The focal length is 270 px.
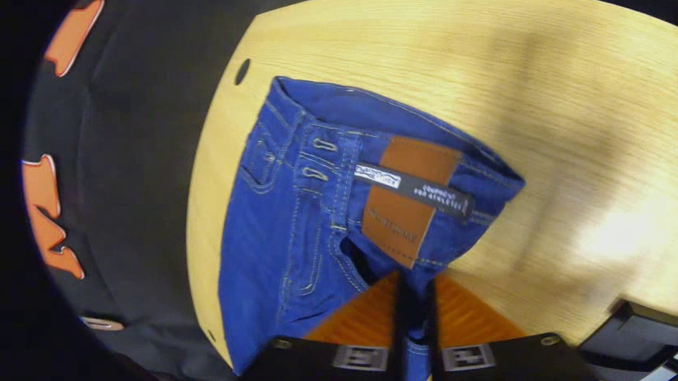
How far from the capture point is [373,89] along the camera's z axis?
0.591ft

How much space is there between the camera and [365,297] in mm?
116

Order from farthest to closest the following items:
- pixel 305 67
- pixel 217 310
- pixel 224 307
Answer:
pixel 217 310
pixel 224 307
pixel 305 67

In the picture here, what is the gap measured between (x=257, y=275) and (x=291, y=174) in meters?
0.145

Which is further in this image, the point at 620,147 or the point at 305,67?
the point at 305,67

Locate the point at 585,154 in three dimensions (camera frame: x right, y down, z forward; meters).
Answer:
(0.113, -0.017, 0.082)

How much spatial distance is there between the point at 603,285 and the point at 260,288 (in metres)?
0.306

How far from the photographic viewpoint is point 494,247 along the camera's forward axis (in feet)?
0.381

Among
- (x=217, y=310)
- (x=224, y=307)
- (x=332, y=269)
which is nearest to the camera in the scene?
(x=332, y=269)

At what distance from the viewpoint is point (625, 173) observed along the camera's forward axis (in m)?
0.067

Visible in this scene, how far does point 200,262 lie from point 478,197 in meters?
0.630

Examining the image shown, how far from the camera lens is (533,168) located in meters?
0.102

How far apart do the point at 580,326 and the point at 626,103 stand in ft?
0.445

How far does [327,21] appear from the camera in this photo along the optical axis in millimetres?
238

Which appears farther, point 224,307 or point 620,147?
point 224,307

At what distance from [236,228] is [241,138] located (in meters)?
0.137

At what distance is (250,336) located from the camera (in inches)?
12.44

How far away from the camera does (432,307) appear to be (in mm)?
99

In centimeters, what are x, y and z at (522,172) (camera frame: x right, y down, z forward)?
(8.9, -0.9, 10.7)

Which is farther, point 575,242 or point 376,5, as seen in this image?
point 376,5

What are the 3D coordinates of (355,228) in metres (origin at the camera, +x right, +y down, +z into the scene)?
(0.009, 0.026, 0.157)

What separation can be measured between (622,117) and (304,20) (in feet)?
1.154

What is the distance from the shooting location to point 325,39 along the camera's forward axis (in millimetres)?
234
